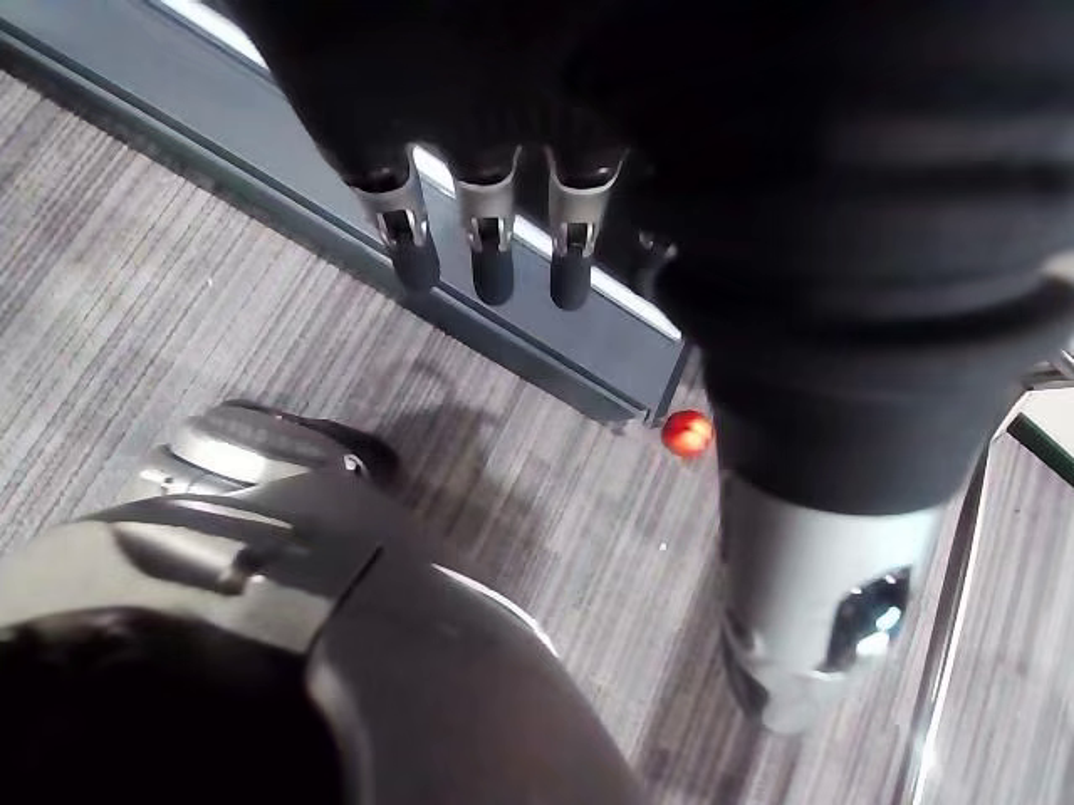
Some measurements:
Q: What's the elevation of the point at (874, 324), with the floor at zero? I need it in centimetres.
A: 54.4 cm
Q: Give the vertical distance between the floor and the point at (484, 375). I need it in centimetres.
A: 0.0 cm
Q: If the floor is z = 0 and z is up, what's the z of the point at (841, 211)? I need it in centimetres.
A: 54.9 cm
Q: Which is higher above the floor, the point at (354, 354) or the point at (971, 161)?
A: the point at (971, 161)
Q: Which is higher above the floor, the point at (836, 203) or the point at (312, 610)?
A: the point at (836, 203)
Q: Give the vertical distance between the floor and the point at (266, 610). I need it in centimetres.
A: 39.4 cm
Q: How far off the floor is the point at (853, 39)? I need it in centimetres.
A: 55.7 cm
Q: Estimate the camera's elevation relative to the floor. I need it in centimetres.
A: 59.0 cm
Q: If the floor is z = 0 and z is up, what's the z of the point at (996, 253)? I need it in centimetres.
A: 55.4 cm
